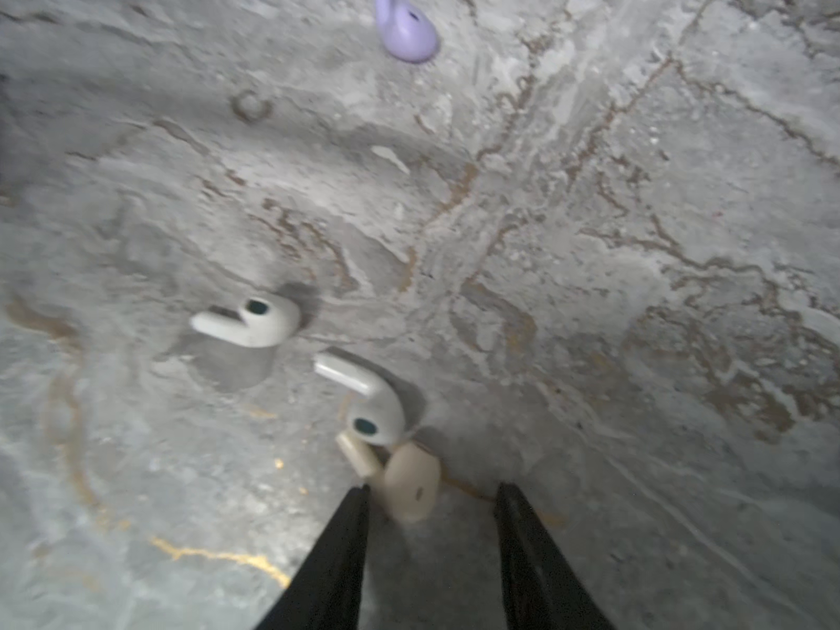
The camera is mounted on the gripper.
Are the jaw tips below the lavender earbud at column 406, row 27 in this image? yes
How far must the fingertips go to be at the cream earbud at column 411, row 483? 0.7cm
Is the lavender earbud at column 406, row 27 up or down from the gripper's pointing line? up
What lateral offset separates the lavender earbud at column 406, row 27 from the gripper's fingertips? left by 0.6cm
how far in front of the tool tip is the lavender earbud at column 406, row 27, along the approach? 7.2cm
